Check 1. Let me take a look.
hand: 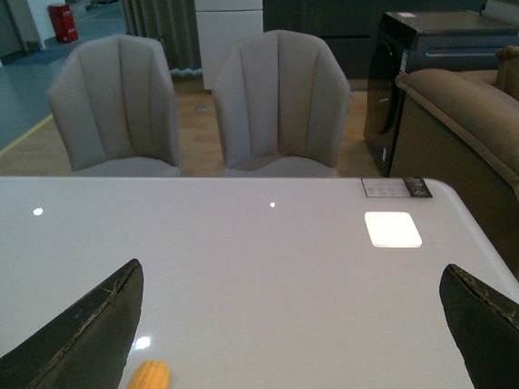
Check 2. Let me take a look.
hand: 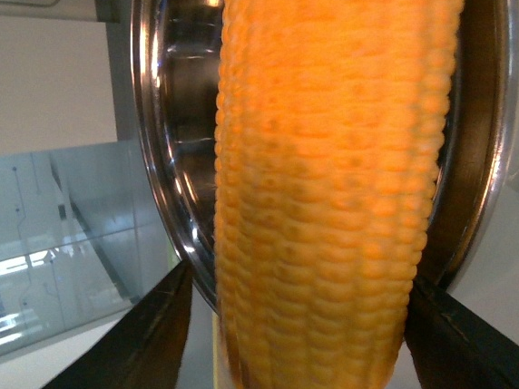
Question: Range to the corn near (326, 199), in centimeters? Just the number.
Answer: 7.0

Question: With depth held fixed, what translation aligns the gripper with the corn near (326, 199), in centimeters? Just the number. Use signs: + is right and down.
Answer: +0.5, -3.4

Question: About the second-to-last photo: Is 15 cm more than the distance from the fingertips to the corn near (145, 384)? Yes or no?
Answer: No.

